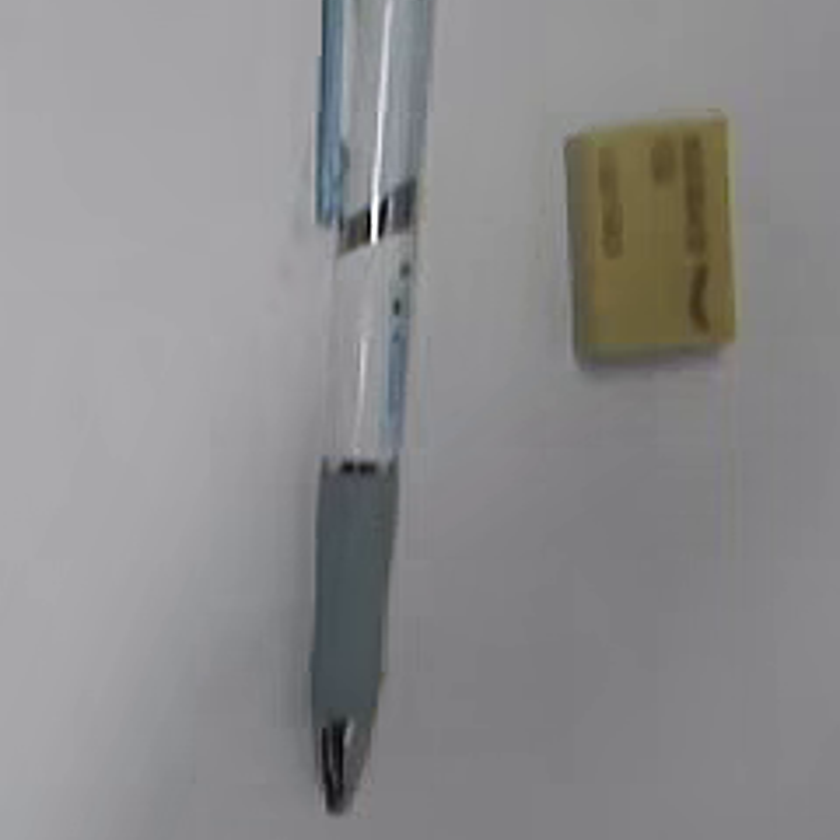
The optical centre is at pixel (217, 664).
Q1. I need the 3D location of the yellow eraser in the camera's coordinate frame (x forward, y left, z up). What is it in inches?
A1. (9.6, -2.4, 2.6)

